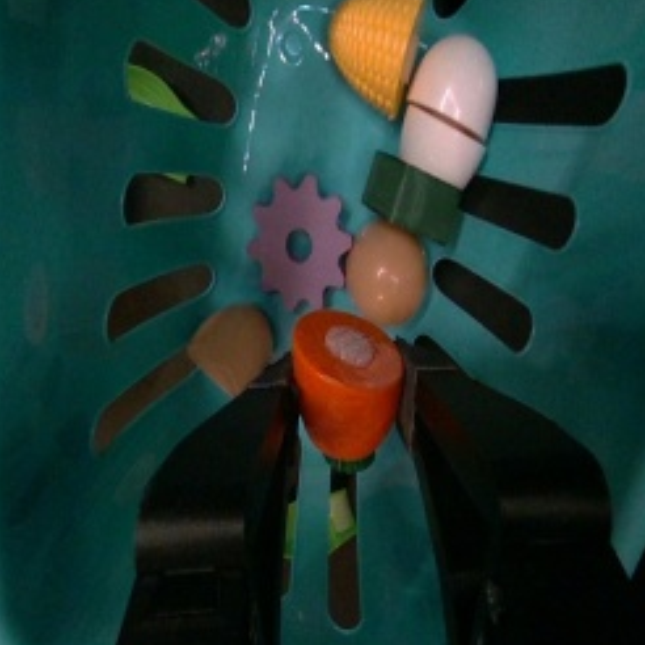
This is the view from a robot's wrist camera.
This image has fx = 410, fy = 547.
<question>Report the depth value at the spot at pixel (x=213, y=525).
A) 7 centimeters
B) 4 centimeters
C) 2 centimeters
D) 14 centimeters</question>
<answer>A) 7 centimeters</answer>
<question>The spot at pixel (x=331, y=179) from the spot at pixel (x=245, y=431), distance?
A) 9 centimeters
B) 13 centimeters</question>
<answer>B) 13 centimeters</answer>
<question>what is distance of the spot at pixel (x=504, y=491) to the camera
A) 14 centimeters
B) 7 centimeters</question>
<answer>B) 7 centimeters</answer>
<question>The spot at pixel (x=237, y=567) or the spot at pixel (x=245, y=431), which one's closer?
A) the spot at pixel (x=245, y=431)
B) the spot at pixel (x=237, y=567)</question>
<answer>B) the spot at pixel (x=237, y=567)</answer>
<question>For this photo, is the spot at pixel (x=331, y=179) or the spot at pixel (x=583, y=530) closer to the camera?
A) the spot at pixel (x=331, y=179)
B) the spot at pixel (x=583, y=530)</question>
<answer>B) the spot at pixel (x=583, y=530)</answer>
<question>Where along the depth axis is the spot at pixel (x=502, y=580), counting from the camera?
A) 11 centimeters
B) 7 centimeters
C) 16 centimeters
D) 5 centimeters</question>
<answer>B) 7 centimeters</answer>
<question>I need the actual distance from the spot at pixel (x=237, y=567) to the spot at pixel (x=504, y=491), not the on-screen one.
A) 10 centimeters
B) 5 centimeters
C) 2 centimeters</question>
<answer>B) 5 centimeters</answer>
